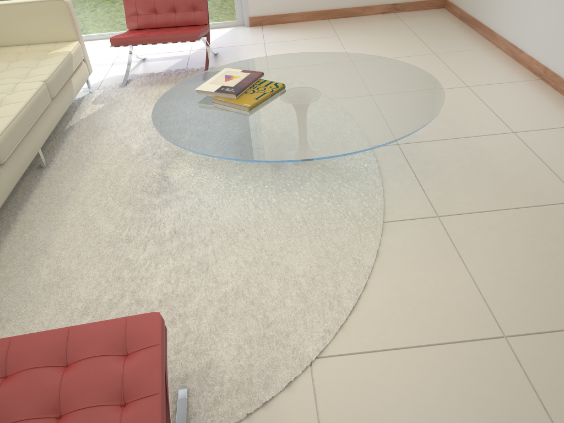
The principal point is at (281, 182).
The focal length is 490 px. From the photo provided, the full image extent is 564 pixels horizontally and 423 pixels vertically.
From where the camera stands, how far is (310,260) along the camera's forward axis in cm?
211

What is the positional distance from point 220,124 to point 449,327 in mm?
1364

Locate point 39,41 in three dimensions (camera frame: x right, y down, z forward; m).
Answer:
(-1.79, -1.04, 3.60)

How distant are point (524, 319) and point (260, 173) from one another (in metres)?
1.48

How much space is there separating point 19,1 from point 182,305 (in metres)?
2.74

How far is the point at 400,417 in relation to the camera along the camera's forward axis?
1.52 meters

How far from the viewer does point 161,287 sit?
6.72 feet

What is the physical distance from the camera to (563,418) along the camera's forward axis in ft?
4.85

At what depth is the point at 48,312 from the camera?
1978mm

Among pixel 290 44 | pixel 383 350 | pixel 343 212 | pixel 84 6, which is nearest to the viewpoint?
pixel 383 350

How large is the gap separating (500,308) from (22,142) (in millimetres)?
2466

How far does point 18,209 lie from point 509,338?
2411 millimetres

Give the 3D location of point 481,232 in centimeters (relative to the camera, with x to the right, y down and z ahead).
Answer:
(90, 22, 220)

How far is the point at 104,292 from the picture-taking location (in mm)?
2046

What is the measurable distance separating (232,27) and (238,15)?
140 millimetres

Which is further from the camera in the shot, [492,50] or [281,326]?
[492,50]

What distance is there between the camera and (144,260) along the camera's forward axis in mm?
2192

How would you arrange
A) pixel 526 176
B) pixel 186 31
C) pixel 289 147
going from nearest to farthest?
pixel 289 147
pixel 526 176
pixel 186 31

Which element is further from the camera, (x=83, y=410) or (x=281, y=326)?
(x=281, y=326)

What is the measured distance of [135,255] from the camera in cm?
223

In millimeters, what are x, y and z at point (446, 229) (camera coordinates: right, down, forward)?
(755, 214, 2231)

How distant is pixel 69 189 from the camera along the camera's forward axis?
274 cm

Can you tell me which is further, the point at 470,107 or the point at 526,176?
the point at 470,107
